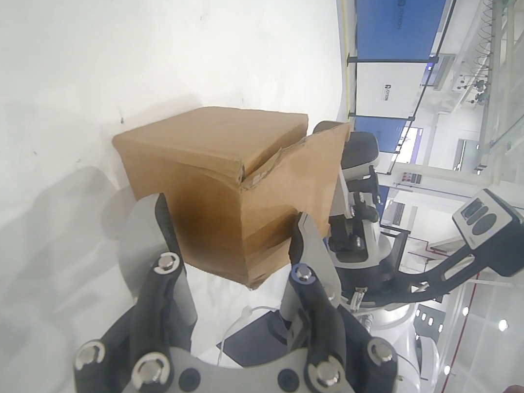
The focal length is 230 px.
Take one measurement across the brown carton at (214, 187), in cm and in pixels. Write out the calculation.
True size ≈ 12.8 cm
Edges: (124, 168), (328, 212)
Apparent size = √((328 - 124)² + (212 - 168)²) = 209 px
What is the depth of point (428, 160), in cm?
576.2
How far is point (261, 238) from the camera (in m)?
0.116
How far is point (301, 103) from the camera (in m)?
0.369
